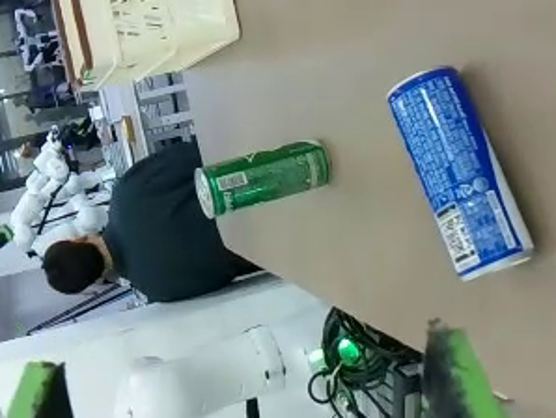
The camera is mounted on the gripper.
Which of the spot at x=413, y=222 and the spot at x=12, y=286 is at the front, depth-wise? The spot at x=413, y=222
depth check: the spot at x=310, y=58 vs the spot at x=478, y=34, which is farther The spot at x=310, y=58
Say how far the spot at x=0, y=19 is from the spot at x=353, y=394. (Unit: metres) About 5.061 m
Tell me the distance between the spot at x=310, y=58 and the spot at x=12, y=286. (Unit: metres) About 5.445 m
how far the spot at x=478, y=34 from the spot at x=413, y=222
(Unit: metres) About 0.192 m
Which has the lower depth value, the spot at x=400, y=94 or the spot at x=0, y=19? The spot at x=400, y=94
How far does the camera sit from the spot at x=353, y=394? (Unit: metres) About 1.048 m
